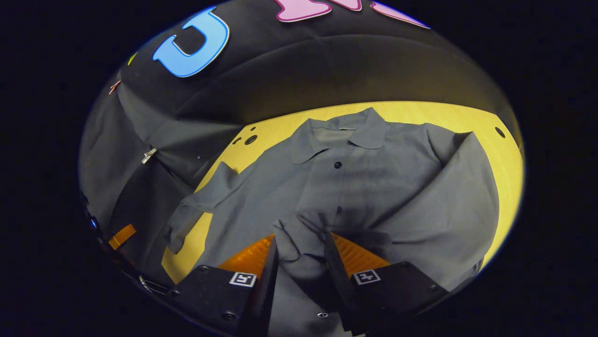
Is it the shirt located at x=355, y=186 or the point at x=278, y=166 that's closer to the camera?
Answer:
The shirt located at x=355, y=186.
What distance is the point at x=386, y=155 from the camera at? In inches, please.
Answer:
About 9.2 inches.
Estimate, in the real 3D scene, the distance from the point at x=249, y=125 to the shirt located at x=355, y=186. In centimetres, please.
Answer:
About 57.7 centimetres.
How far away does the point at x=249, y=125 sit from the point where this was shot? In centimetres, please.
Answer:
About 62.5 centimetres.
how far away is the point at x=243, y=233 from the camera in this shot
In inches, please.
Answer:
About 8.8 inches.
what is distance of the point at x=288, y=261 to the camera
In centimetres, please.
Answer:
About 14.4 centimetres.
